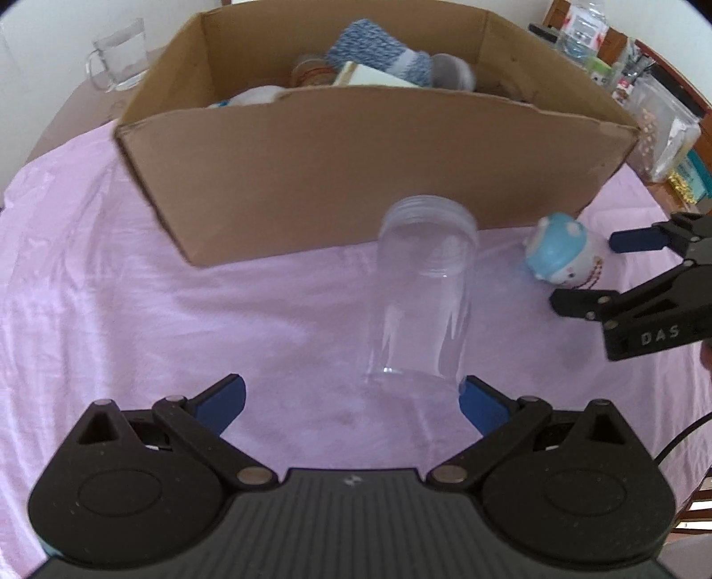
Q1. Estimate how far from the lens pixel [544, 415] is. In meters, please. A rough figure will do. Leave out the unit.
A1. 0.08

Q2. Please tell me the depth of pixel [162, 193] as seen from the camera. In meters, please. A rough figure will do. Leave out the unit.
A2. 0.13

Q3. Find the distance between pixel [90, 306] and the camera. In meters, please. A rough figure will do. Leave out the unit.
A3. 0.17

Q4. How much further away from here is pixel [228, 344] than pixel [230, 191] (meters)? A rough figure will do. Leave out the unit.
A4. 0.03

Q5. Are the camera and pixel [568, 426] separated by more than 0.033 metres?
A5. Yes

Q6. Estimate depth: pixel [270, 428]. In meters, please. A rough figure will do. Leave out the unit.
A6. 0.15

